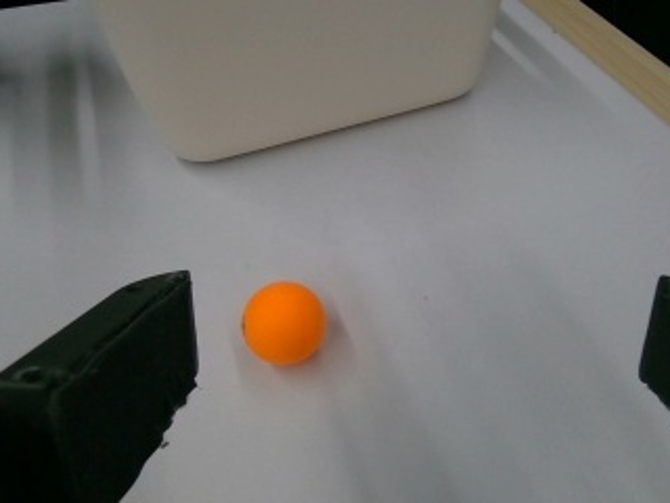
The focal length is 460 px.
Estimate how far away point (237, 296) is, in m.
0.253
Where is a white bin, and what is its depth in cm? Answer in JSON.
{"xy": [256, 74], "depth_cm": 26.0}
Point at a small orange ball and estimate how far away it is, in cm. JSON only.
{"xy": [285, 315], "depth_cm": 20.7}
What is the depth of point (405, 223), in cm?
28.5
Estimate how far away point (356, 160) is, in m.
0.316
